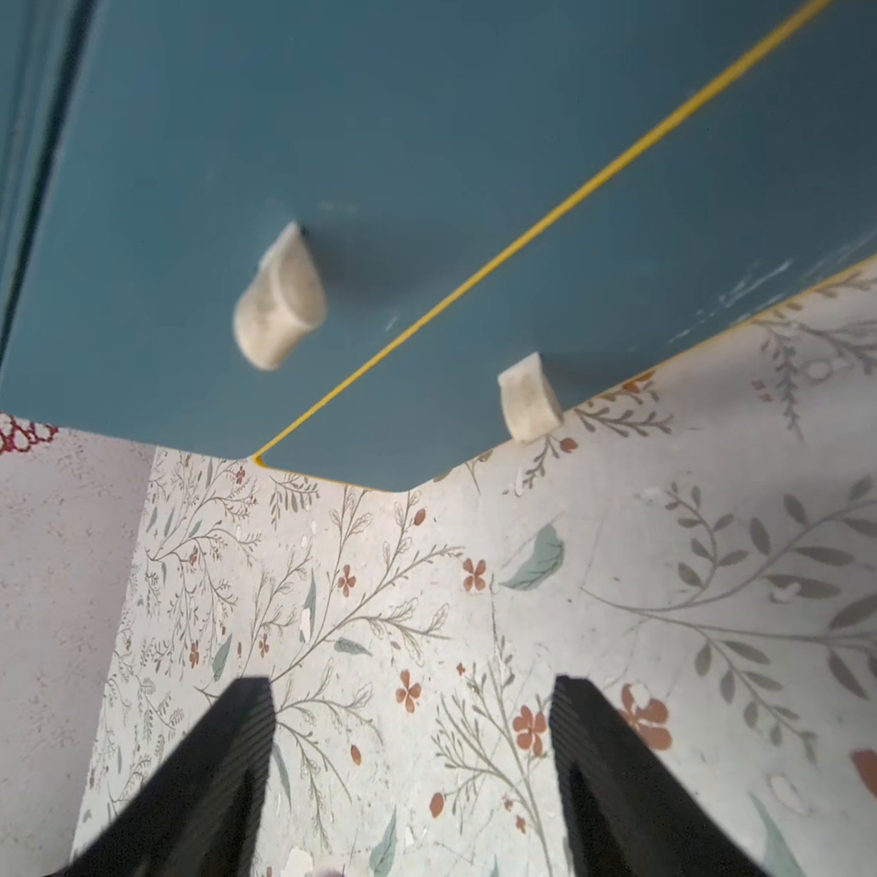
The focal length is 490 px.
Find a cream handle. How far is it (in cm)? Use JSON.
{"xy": [278, 302], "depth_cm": 8.0}
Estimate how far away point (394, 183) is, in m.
0.086
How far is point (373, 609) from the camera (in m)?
0.229
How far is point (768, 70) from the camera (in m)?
0.075
